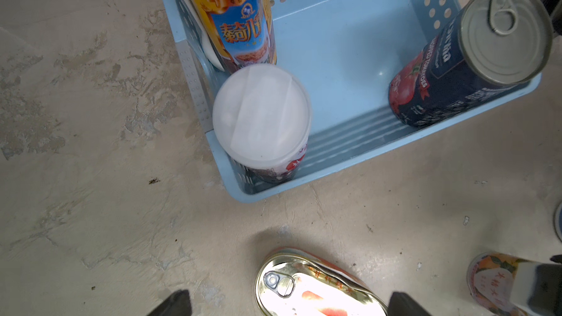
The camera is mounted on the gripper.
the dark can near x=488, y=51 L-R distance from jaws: 14.4 cm to the right
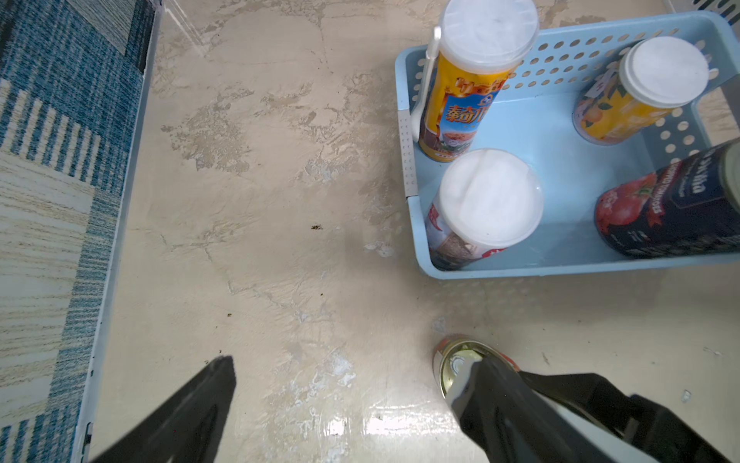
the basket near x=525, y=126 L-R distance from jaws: 20.1 cm to the right
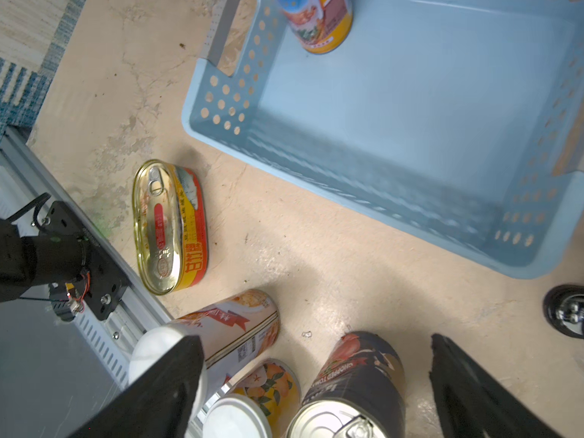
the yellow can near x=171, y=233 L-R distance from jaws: 16.8 cm to the left
